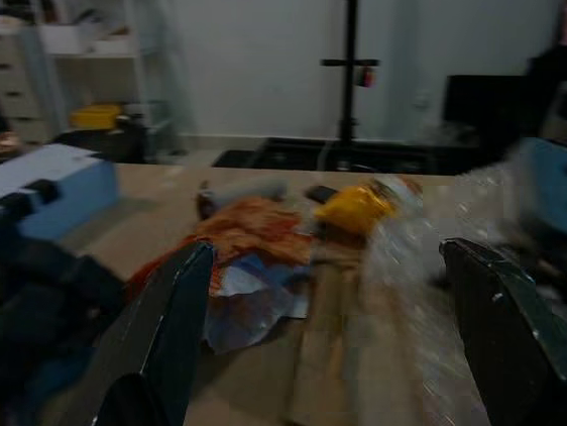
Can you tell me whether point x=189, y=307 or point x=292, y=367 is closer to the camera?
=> point x=189, y=307
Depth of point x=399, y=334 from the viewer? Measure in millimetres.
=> 291
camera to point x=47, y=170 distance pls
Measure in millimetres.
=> 442
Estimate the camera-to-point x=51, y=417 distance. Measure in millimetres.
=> 250
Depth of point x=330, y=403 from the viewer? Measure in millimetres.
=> 251
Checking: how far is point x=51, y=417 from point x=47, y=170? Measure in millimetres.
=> 278
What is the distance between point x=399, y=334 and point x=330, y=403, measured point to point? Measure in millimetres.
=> 73
